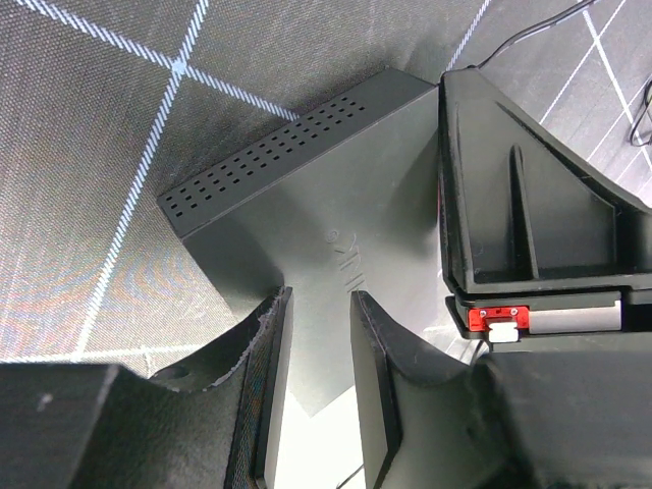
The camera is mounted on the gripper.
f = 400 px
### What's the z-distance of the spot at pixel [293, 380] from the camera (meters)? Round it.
Around 0.19 meters.

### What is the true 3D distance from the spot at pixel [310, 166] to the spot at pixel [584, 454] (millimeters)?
Around 107 millimeters.

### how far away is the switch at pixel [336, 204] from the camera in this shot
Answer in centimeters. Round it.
Around 14 centimeters.

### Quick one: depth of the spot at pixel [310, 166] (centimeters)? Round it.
Around 13 centimeters.

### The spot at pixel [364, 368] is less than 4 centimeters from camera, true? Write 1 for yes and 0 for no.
0

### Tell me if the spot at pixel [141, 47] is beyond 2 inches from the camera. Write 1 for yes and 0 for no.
1

